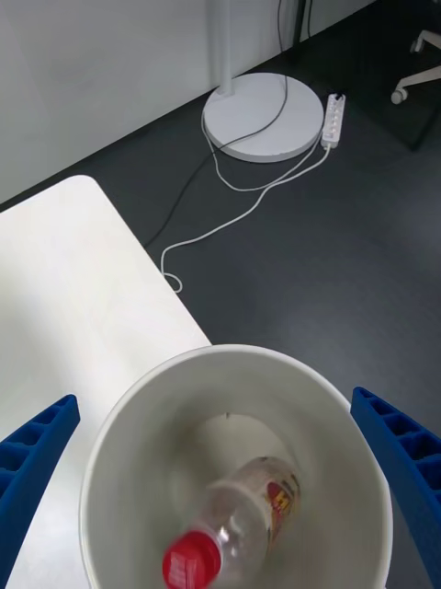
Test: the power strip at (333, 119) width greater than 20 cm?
nope
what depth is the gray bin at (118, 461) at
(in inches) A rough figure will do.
Estimated at 11 in.
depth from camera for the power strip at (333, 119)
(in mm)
1678 mm or so.
